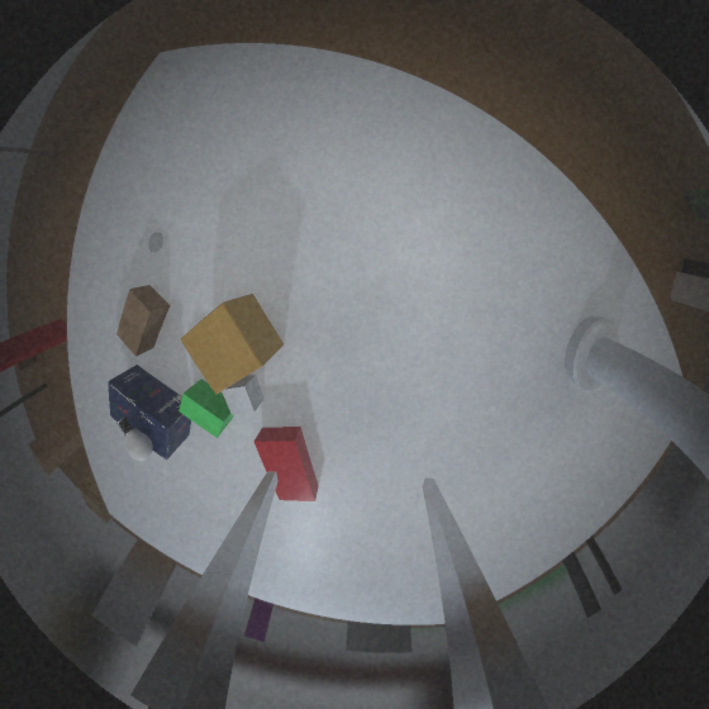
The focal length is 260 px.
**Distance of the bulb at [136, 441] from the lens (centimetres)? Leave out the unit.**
19.8

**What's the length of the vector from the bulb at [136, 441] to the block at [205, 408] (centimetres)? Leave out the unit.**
9.8

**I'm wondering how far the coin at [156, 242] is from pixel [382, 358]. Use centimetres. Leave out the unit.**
27.3

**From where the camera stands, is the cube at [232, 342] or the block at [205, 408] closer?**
cube

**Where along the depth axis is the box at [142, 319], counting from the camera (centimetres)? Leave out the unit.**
20.1

